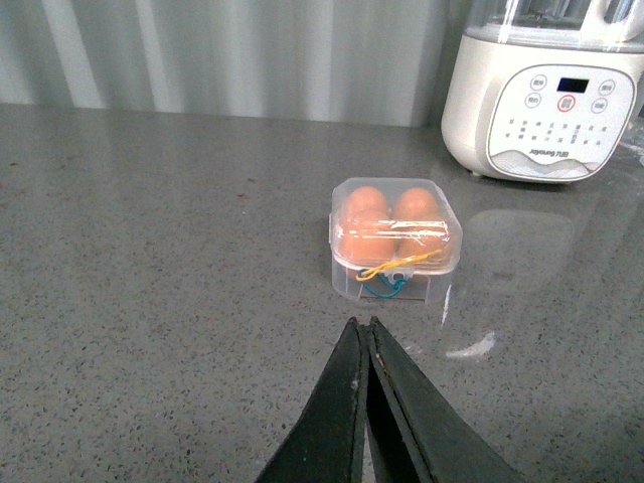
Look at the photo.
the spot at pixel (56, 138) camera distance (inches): 24.0
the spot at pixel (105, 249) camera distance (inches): 14.2
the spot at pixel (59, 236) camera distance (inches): 14.7
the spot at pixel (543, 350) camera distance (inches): 11.0
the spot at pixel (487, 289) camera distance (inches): 13.3
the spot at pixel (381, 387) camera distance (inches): 2.9
